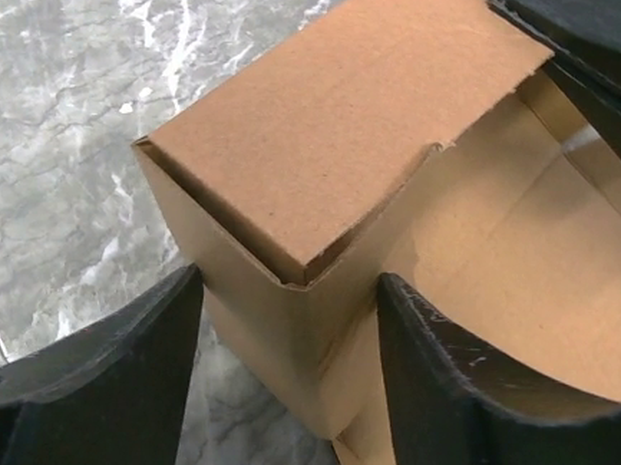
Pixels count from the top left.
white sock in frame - nope
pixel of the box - column 313, row 142
